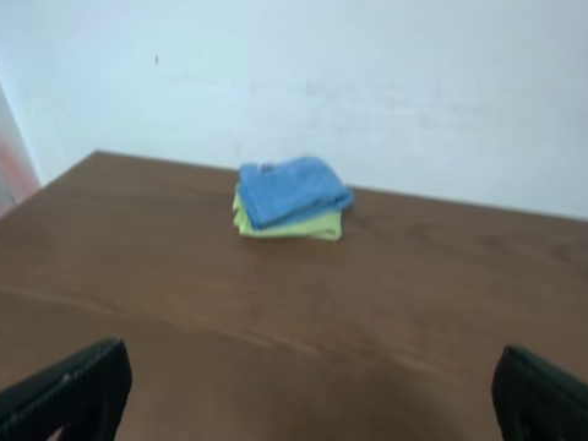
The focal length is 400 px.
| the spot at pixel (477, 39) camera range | 0.564 meters |
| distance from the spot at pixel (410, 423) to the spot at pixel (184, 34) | 0.648 meters |
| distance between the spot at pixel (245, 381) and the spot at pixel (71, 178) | 0.505 meters |
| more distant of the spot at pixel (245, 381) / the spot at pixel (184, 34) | the spot at pixel (184, 34) |
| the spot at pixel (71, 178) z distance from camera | 0.691 meters |
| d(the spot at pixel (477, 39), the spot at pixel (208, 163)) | 0.509 meters |
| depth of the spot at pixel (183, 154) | 0.791 meters |
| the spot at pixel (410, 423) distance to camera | 0.358 meters |
